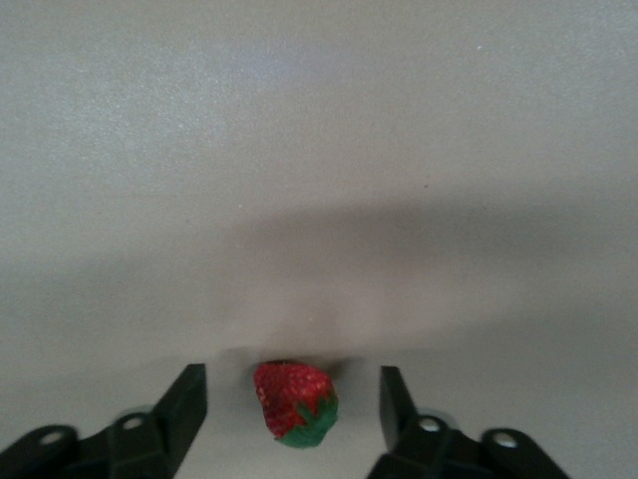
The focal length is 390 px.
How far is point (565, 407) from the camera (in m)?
0.18
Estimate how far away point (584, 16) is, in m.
0.15
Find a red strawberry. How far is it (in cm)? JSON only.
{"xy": [295, 393], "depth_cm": 15.9}
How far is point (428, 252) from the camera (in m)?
0.17
